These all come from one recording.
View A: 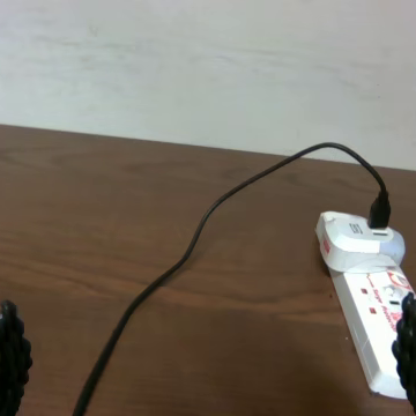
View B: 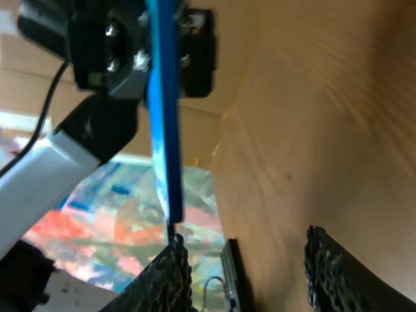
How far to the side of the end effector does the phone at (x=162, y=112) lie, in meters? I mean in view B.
left: 0.030

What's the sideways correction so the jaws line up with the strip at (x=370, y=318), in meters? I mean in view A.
right: 0.128

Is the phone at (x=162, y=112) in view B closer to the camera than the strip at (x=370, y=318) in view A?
yes

